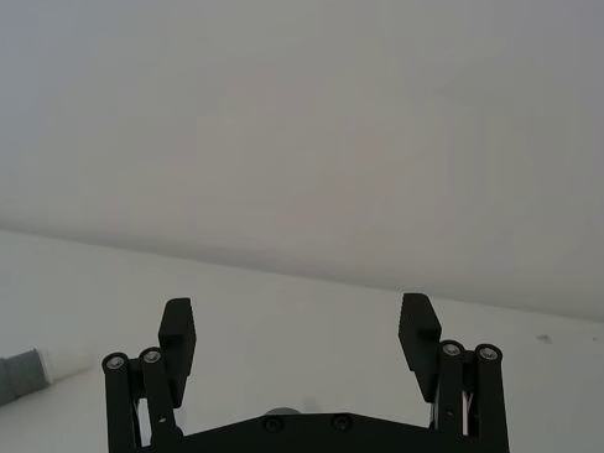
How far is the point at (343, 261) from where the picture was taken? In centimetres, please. 45.8 cm
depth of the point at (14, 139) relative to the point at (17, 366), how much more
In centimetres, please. 19.3 cm
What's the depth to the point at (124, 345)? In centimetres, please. 34.4 cm
